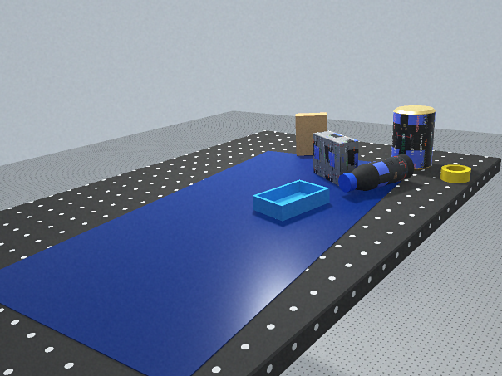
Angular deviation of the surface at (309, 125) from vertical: 0 deg
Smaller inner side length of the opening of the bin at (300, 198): 5.7 cm
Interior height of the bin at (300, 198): 1.9 cm
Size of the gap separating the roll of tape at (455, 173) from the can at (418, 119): 4.0 cm
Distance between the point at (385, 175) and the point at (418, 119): 14.2 cm
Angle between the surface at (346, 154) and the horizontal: 90 deg
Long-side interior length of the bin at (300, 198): 9.2 cm
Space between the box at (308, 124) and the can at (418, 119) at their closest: 14.7 cm
